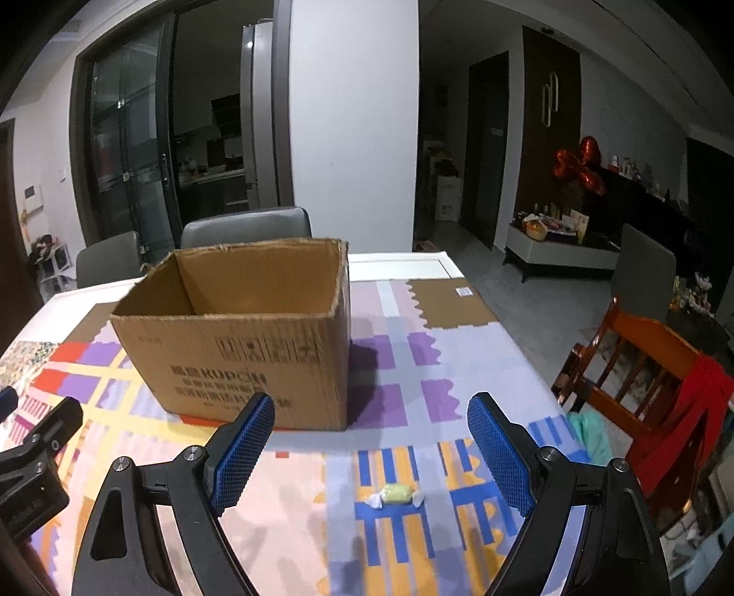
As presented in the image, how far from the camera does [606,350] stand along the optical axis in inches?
54.61

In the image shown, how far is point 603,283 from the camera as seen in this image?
218.2 centimetres

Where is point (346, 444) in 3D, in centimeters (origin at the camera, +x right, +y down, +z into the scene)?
(-2.5, 13.0, 26.4)

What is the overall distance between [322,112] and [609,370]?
1384 mm

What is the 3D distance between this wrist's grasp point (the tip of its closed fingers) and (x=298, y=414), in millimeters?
154

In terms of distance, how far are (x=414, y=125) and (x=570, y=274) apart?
207.5cm

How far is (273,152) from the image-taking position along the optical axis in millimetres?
1184

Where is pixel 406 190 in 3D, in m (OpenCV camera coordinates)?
(0.173, -0.616, 1.289)

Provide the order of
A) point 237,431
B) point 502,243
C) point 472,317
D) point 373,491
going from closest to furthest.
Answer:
1. point 237,431
2. point 373,491
3. point 472,317
4. point 502,243

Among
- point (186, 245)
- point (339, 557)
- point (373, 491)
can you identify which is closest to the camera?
point (339, 557)

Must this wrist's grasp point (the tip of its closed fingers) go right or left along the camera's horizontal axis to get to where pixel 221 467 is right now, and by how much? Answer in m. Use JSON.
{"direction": "left", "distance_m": 0.044}

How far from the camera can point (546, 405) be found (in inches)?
11.41

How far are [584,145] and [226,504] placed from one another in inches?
117.09

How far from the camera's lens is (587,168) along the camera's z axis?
1.658 m

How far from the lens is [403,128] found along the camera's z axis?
110.5cm

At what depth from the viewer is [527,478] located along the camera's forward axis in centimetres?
6.1

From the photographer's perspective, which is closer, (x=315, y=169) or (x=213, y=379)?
(x=213, y=379)

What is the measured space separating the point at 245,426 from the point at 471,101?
3.584m

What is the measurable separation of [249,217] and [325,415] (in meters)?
0.584

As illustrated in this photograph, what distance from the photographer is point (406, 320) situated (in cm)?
44.0

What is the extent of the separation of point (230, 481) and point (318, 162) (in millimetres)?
1355

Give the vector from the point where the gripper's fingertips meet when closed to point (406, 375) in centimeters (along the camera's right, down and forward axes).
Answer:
(4.2, 3.7, 21.4)

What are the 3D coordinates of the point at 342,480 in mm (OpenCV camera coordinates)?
(-27, 153, 232)

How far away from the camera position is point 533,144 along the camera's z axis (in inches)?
68.77

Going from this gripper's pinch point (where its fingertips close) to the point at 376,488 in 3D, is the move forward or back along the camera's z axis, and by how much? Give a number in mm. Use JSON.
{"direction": "forward", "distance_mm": 96}

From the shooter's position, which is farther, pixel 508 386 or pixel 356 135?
pixel 356 135

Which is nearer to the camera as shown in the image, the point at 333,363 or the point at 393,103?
the point at 333,363
